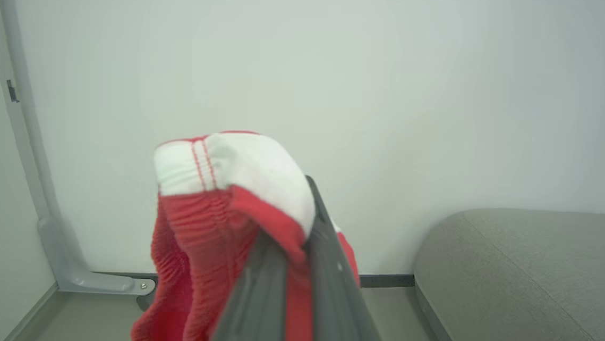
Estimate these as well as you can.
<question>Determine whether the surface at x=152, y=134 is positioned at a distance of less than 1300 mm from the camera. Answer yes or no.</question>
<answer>yes</answer>
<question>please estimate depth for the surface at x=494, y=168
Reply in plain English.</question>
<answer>The photo places the surface at x=494, y=168 at a depth of 670 mm.</answer>
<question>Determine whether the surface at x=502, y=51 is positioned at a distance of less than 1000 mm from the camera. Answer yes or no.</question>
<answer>yes</answer>
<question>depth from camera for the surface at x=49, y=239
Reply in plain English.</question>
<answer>The camera sees the surface at x=49, y=239 at a depth of 531 mm.</answer>
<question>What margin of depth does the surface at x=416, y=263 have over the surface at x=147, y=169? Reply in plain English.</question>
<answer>The difference in camera distance, the surface at x=416, y=263 minus the surface at x=147, y=169, is 155 mm.</answer>
